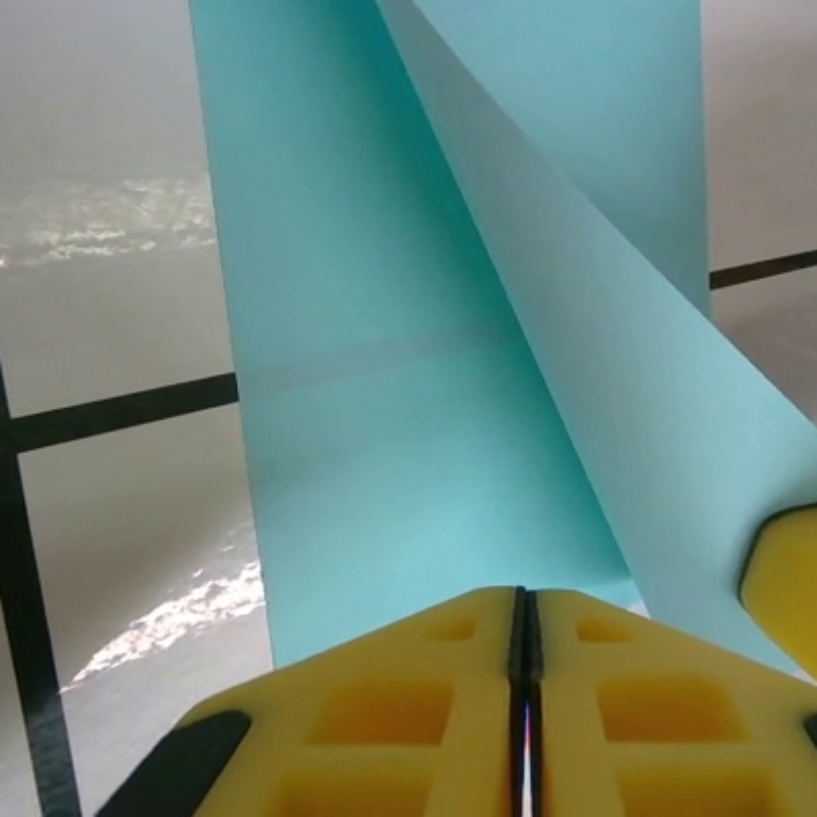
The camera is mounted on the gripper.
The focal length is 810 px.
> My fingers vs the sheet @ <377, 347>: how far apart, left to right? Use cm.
2.2 centimeters left
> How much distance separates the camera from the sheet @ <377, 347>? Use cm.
11.8 centimeters
